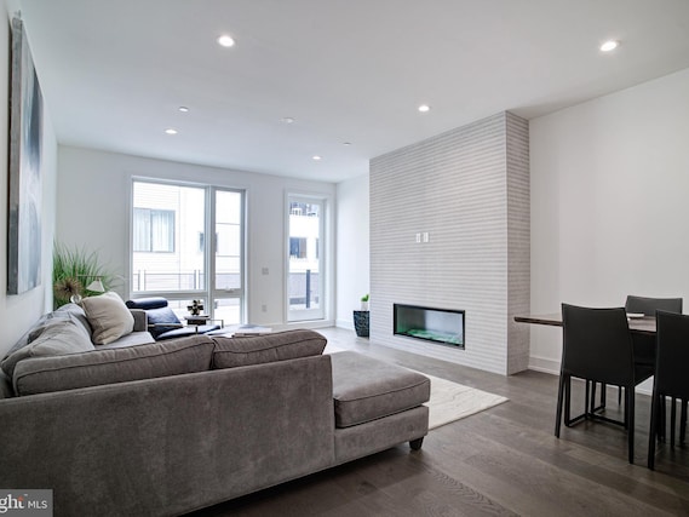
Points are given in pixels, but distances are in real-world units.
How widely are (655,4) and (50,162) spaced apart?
5526 mm

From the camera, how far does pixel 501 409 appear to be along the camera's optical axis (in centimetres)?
304

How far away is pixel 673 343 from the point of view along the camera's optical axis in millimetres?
2014

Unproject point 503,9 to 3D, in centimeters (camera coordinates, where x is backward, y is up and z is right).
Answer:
(-237, 158, 101)

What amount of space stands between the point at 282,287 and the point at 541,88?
16.4 feet

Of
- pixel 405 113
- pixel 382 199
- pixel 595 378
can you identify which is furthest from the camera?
pixel 382 199

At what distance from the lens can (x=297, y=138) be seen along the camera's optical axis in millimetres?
4892

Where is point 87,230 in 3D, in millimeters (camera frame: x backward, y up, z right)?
(-5417, 390, -3582)

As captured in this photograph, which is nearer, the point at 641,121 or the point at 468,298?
the point at 641,121

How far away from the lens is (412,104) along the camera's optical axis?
385 cm

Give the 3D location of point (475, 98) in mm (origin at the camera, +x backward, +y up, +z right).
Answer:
(-3707, 1580, 1297)

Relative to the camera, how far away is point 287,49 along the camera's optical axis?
2.86 meters

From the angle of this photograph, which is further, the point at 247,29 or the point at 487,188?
the point at 487,188

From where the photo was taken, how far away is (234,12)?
2451 mm

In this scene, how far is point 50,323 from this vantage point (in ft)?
7.91

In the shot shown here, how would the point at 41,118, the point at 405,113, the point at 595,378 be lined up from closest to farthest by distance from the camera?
the point at 595,378 < the point at 41,118 < the point at 405,113

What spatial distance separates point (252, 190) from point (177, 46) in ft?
12.6

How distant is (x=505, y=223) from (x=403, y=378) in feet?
8.03

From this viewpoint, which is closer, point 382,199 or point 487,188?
point 487,188

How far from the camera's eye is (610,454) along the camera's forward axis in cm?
230

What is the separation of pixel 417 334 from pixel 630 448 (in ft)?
10.2

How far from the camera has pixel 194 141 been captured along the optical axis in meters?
5.02

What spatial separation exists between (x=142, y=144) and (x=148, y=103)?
5.02 ft
